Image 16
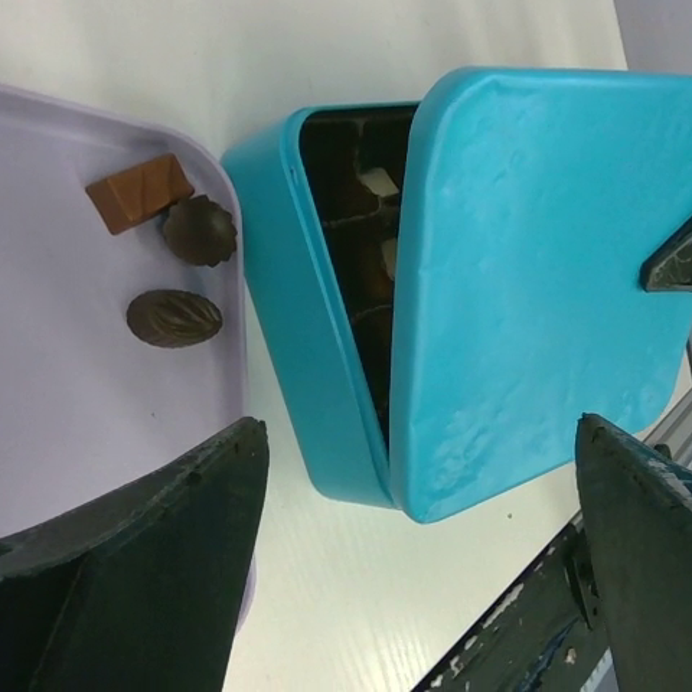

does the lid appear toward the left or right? right
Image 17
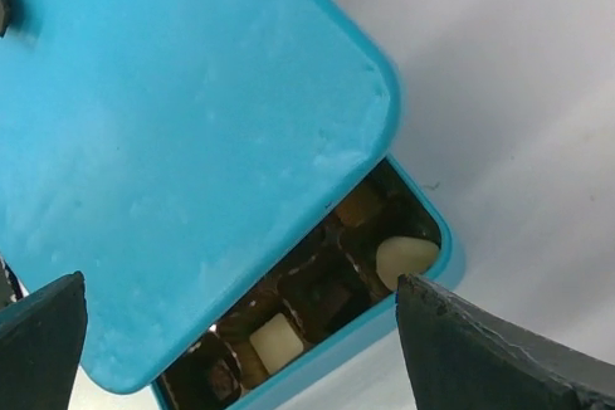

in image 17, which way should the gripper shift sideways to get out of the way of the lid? right
